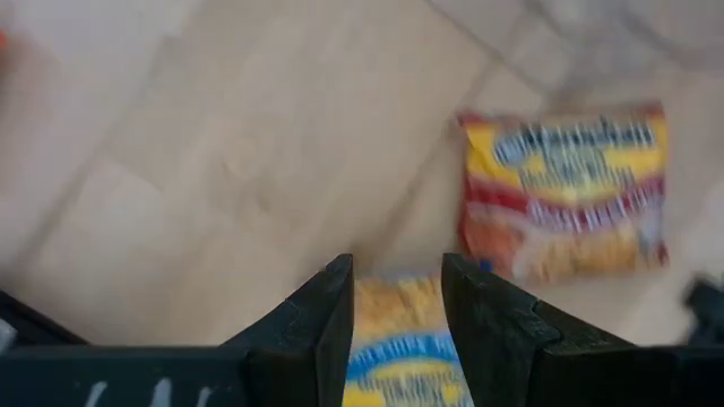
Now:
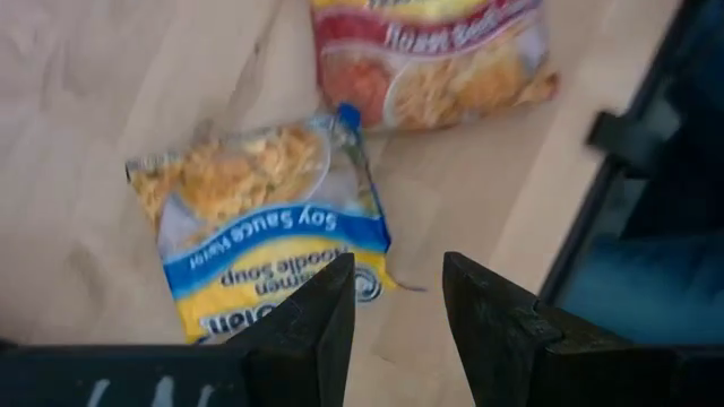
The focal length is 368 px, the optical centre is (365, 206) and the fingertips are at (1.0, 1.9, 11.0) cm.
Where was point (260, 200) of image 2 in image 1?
[403, 327]
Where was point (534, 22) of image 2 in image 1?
[654, 211]
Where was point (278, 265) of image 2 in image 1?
[406, 378]
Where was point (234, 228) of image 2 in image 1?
[377, 346]
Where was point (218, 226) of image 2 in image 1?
[367, 342]
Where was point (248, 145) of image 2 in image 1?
[403, 282]
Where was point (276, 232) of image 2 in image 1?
[411, 353]
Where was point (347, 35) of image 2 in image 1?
[495, 203]
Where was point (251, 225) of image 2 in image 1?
[392, 345]
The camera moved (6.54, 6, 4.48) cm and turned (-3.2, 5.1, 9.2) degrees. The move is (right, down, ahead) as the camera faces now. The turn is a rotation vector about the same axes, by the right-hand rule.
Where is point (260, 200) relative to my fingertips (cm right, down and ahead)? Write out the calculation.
Match in image 1: (403, 327)
Lens distortion: small
Corrected for the turn = (403, 327) rotated by (3.2, -5.1, -9.2) degrees = (387, 299)
Shift in x = 387 - 260 = 127 px
Pixels from centre = 387 - 365 = 22 px
Depth = (focal length · move right - pixels from centre · move ahead) / shift = (368 · 6.54 - 22 · 4.48) / 127 = (2406.72 - 98.56) / 127 = 2308.16 / 127 = 18.2 cm
Right of the camera = (x - centre x) · depth / focal length = (260 - 365) · 18.2 / 368 = -5.2 cm
Down from the camera = (y - centre y) · depth / focal length = (200 - 206) · 18.2 / 368 = -0.3 cm
From the fingertips = (right, down, depth) - fingertips = (-5.2, -0.3, 18.2) - (1.0, 1.9, 11.0) = (-6.2, -2.2, 7.2) cm
If I closed now, would that point be between the fingertips? no
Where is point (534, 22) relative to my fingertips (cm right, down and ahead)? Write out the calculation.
Match in image 1: (654, 211)
Lens distortion: small
Corrected for the turn = (654, 211) rotated by (3.2, -5.1, -9.2) degrees = (601, 150)
Shift in y = 150 - 22 = 128 px
Pixels from centre = 150 - 206 = -56 px
Depth = (focal length · move down - pixels from centre · move ahead) / shift = (368 · 6 - (-56) · 4.48) / 128 = (2208 - (-250.88)) / 128 = 2458.88 / 128 = 19.2 cm
Right of the camera ≈ 9.0 cm
Down from the camera ≈ -9.8 cm
From the fingertips = (right, down, depth) - fingertips = (9.0, -9.8, 19.2) - (1.0, 1.9, 11.0) = (8.0, -11.7, 8.2) cm
If I closed now, would that point be between the fingertips? no
